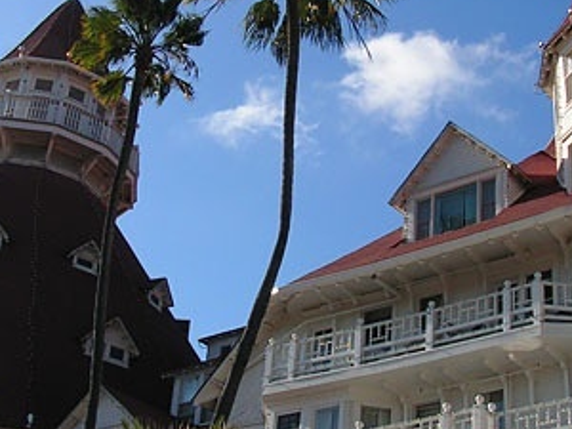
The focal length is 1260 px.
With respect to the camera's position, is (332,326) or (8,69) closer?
(332,326)

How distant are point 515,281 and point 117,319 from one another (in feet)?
62.2

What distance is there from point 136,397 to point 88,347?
94.2 inches

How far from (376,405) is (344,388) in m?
0.95

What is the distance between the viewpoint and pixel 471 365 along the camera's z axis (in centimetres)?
2955

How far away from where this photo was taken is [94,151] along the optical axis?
2085 inches

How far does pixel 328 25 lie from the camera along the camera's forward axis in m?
31.7

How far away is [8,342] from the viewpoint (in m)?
42.0

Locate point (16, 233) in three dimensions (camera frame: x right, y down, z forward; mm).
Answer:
(-10064, 707, 47220)

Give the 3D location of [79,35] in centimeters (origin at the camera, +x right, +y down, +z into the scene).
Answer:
(-946, -820, 5764)

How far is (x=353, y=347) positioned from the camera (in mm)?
31709

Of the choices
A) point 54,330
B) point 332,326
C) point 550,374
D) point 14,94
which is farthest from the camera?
point 14,94

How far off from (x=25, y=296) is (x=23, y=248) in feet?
9.60

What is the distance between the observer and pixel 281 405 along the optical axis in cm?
3322

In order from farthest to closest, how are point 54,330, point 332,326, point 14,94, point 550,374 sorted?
1. point 14,94
2. point 54,330
3. point 332,326
4. point 550,374

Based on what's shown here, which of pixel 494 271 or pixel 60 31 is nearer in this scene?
pixel 494 271

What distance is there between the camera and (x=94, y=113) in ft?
178

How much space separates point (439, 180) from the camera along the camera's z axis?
109 feet

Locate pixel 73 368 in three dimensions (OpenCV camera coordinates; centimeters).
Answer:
(-718, 522, 4285)

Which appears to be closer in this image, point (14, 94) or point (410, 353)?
point (410, 353)

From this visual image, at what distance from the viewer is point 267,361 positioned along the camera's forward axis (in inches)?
1326

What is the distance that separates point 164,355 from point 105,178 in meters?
10.4

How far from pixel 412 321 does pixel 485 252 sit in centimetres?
266
